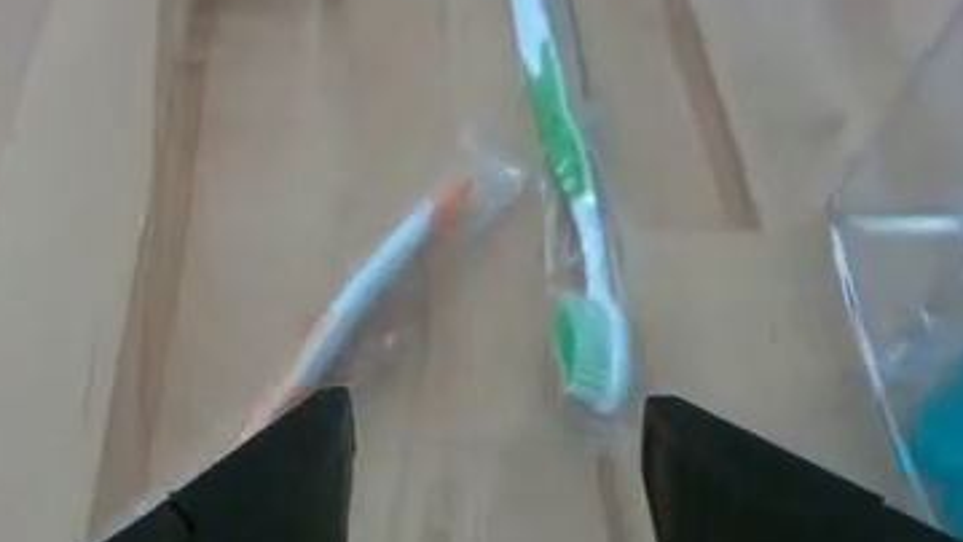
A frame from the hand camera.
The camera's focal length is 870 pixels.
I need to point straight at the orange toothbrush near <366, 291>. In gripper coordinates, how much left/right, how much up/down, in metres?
0.025 metres to the left and 0.025 metres down
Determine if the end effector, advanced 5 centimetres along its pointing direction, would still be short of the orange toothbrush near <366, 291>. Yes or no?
Yes
